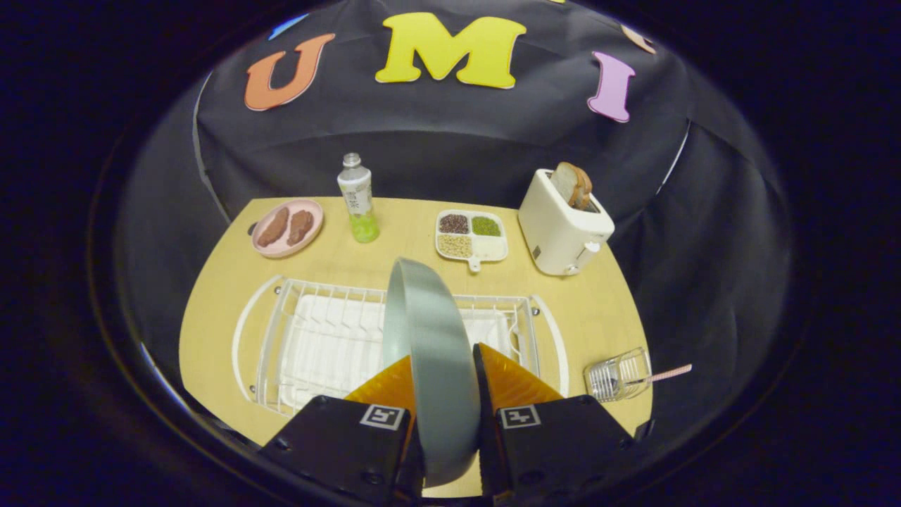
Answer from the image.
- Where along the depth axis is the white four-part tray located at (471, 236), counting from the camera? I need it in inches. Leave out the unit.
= 20.9
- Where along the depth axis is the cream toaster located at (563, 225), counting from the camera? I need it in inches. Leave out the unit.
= 15.1
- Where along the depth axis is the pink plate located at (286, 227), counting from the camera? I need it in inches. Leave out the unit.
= 18.3
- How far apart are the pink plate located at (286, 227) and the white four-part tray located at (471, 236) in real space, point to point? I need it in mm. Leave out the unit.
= 486
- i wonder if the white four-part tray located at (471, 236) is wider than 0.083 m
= Yep.
